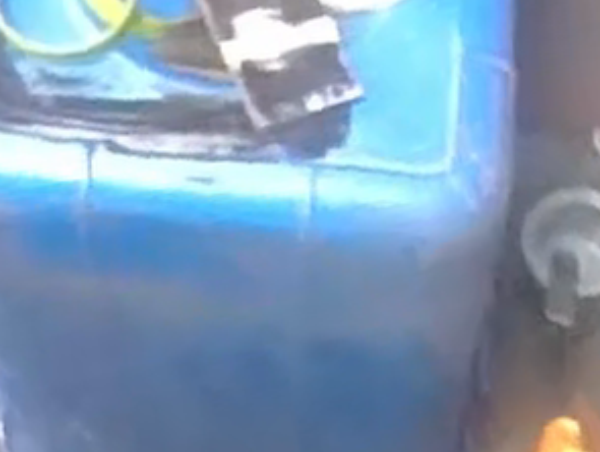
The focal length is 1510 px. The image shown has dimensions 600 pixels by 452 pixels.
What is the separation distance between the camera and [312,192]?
32.75 inches

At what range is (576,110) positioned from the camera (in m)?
1.40

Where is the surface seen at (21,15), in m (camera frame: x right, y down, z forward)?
(-0.156, -0.118, 0.840)

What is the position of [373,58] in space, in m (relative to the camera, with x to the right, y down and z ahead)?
(0.041, -0.094, 0.843)

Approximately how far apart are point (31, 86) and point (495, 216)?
0.868 ft

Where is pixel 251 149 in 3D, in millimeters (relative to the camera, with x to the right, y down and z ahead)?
(-27, -42, 824)

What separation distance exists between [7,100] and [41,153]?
3.5 centimetres

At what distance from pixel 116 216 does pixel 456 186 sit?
189 millimetres

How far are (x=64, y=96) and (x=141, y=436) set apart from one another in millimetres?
465

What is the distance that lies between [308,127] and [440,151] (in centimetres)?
7.4

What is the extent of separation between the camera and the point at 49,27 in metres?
0.83

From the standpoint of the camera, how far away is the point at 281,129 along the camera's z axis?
2.706 ft

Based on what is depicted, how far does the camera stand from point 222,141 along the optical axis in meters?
0.82

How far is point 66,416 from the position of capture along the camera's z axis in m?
1.20

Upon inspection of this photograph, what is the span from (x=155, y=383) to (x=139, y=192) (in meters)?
0.29

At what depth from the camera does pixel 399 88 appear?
2.741 feet

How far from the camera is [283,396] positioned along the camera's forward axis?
1067mm

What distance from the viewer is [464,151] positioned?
827 mm
